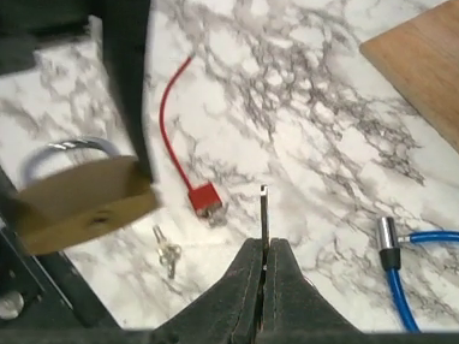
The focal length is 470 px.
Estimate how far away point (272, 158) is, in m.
0.615
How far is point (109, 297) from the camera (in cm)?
53.1
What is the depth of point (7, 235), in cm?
56.7
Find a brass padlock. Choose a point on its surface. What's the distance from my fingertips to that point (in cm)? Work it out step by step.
Where the fingertips would meet: at (268, 249), depth ≈ 14.9 cm
Brass padlock: at (83, 202), depth ≈ 23.0 cm
Forward = object depth - fingertip depth = 23.0 - 14.9 = 8.1 cm
Right of the fingertips ≈ -9.4 cm
Down from the fingertips ≈ -1.2 cm
Total distance = sqrt(forward^2 + right^2 + down^2) = sqrt(8.1^2 + (-9.4)^2 + (-1.2)^2) = 12.5 cm
